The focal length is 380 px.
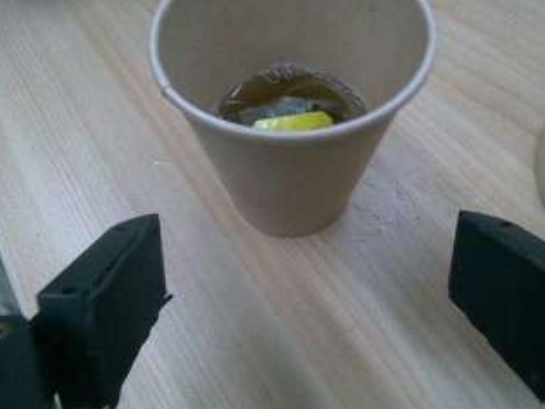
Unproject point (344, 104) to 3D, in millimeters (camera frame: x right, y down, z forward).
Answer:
(25, -35, 132)

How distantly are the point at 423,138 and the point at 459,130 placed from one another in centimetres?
1.9

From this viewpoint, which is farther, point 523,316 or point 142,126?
point 142,126

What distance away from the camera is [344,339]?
0.458ft

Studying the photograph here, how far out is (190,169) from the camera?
0.572ft

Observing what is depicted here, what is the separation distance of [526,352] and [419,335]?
0.070 metres

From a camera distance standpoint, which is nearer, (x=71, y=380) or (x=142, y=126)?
(x=71, y=380)

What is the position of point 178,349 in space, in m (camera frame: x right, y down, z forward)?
(-0.035, 0.054, 0.140)

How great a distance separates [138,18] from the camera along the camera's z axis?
22.5 cm

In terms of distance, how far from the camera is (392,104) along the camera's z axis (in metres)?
0.083

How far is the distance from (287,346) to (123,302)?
0.082 metres

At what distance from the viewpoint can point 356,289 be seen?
0.148 m

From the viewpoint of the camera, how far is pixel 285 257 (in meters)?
0.154

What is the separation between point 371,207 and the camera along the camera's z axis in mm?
163

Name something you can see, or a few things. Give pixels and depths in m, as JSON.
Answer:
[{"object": "small tan paper cup", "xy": [292, 109], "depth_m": 0.134}]

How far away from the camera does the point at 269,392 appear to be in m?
0.133

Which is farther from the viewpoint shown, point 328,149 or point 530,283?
point 328,149

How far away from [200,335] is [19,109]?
154 mm
